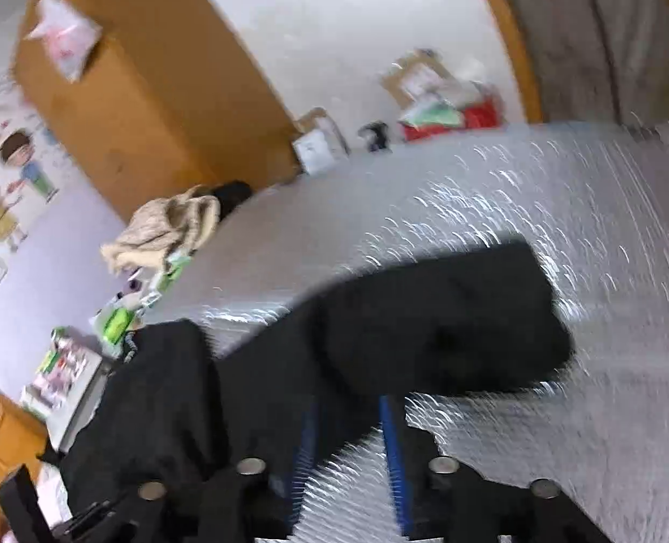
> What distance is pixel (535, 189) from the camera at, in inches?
Roughly 11.3 inches from the viewpoint.
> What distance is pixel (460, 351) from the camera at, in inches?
Roughly 7.6 inches from the viewpoint.
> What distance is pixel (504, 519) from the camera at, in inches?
Roughly 2.1 inches from the viewpoint.
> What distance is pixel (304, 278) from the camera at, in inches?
Roughly 14.2 inches from the viewpoint.
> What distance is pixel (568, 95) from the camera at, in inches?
Roughly 39.3 inches from the viewpoint.
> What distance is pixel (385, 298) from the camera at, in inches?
Roughly 9.8 inches from the viewpoint.
